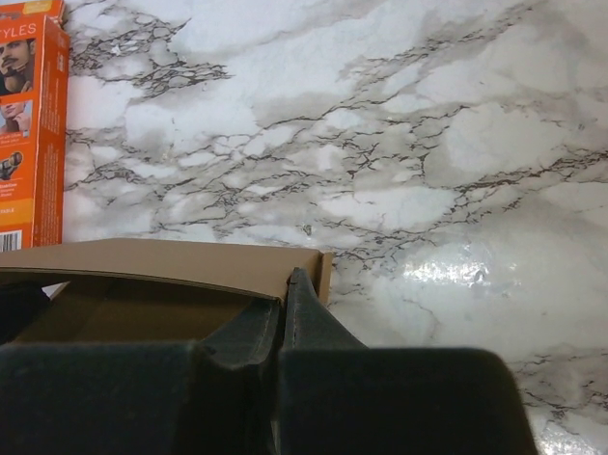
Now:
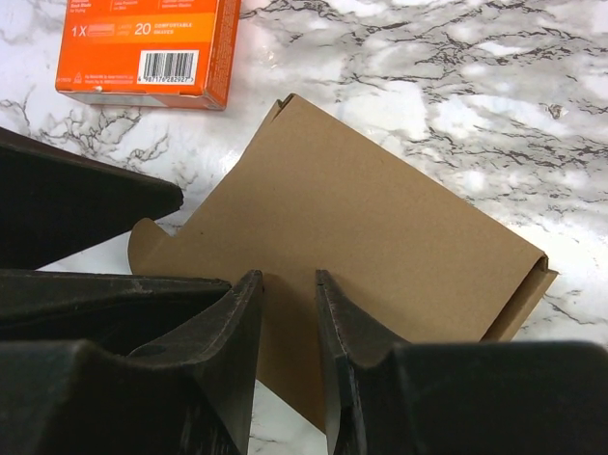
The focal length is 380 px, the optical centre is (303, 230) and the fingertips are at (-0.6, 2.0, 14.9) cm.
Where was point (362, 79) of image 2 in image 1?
[167, 227]
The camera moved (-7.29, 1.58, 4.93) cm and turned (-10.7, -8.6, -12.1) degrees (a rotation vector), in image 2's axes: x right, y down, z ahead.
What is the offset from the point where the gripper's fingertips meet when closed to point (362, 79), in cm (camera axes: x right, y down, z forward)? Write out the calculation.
Match in image 1: (167, 227)
Lens distortion: small
Without the rotation = (167, 227) rotated by (10.7, 8.6, 12.1) degrees = (237, 135)
Shift in x = 237 − 362 = -125 px
Pixels from centre = 237 − 303 = -66 px
Depth = (focal length × move right − pixels from centre × move ahead) ÷ shift = (380 × (-7.29) − (-66) × 4.93) ÷ (-125) = (-2770.2 − (-325.38)) ÷ (-125) = -2444.82 ÷ (-125) = 19.6 cm
Right of the camera = (x − centre x) × depth ÷ focal length = (362 − 303) × 19.6 ÷ 380 = 3.0 cm
Down from the camera = (y − centre y) × depth ÷ focal length = (79 − 230) × 19.6 ÷ 380 = -7.8 cm
From the fingertips = (right, down, depth) − fingertips = (3.0, -7.8, 19.6) − (-0.6, 2.0, 14.9) = (3.6, -9.8, 4.7) cm
Would the fingertips close on that exact spot? no
